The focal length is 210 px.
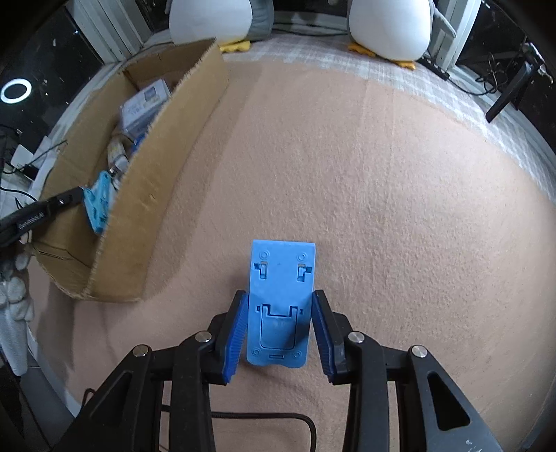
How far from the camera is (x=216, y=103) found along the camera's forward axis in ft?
0.622

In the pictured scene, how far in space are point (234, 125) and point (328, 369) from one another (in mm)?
206

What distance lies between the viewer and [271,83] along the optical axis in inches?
7.68

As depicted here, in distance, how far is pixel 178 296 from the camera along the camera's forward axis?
151 mm

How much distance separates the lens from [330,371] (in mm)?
67

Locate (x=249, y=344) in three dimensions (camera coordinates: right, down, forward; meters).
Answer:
(-0.017, 0.061, 0.115)

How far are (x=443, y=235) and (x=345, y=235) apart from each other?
0.301 feet

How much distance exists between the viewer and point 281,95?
18.8 centimetres

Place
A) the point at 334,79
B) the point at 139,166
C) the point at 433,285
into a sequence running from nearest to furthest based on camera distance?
the point at 139,166 < the point at 433,285 < the point at 334,79

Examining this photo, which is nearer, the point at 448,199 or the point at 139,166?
the point at 139,166

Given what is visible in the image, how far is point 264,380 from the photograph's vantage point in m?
0.132

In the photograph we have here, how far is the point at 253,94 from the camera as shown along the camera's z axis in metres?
0.192

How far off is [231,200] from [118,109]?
0.244 meters

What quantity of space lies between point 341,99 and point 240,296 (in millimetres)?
208

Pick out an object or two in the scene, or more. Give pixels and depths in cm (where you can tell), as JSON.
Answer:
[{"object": "flat blue plastic phone stand", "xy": [280, 299], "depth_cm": 11.8}, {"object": "cardboard box", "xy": [166, 166], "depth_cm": 14.6}, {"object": "black cable", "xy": [261, 417]}]

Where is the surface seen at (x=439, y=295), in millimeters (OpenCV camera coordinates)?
(129, 43, 133)

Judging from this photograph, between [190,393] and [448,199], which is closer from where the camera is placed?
[190,393]

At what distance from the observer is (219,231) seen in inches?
6.29
